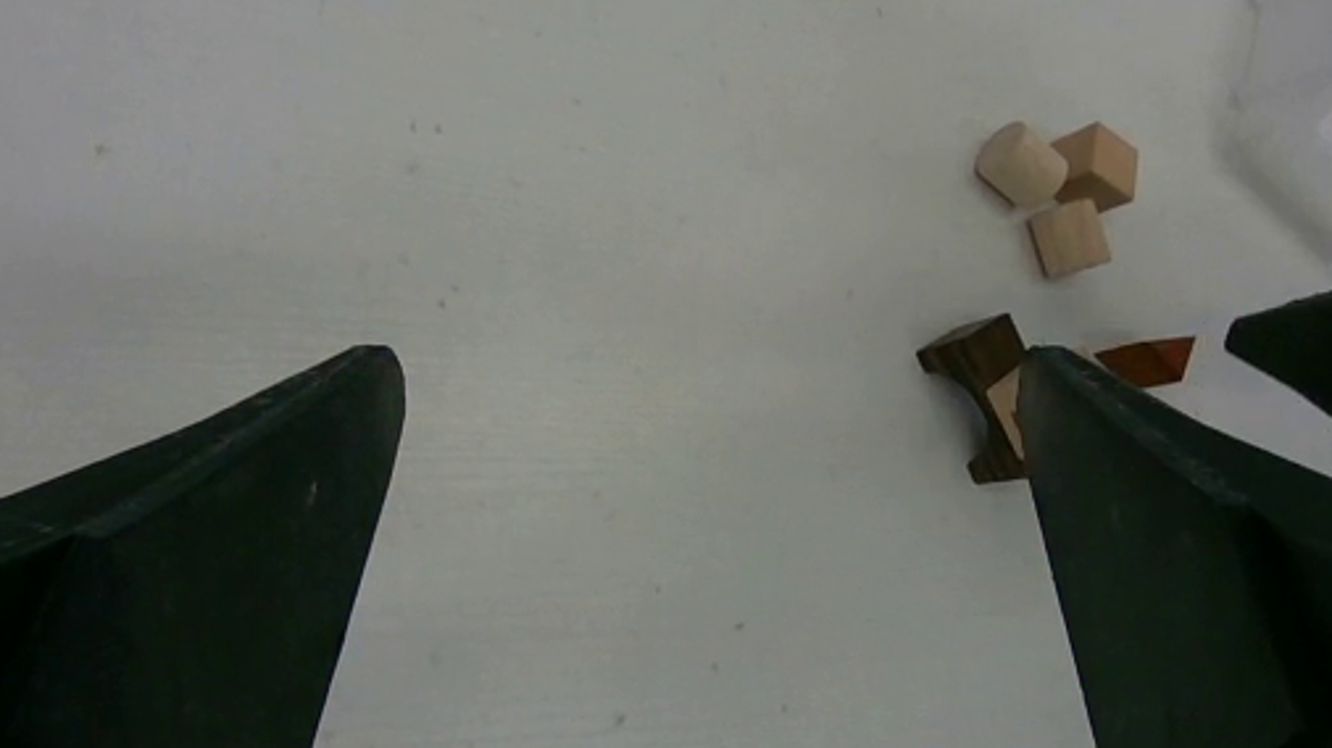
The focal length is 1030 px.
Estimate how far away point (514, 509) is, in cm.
31.2
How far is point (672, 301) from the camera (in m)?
0.363
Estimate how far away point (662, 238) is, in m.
0.368
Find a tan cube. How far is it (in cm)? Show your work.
Location: (1099, 159)
Endpoints: (1095, 125), (1095, 201)
Apparent span = 201 - 125 = 76 px
Actual span ≈ 3.6 cm
Distance = focal length * actual span / apparent span = 1030 * 3.6 / 76 = 48.8 cm
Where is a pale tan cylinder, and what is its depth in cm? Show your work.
Location: (1017, 161)
Endpoints: (988, 139), (1054, 192)
Apparent span = sqrt((1054 - 988)^2 + (192 - 139)^2) = 85 px
Actual span ≈ 3.7 cm
Distance = focal length * actual span / apparent span = 1030 * 3.7 / 85 = 44.8 cm
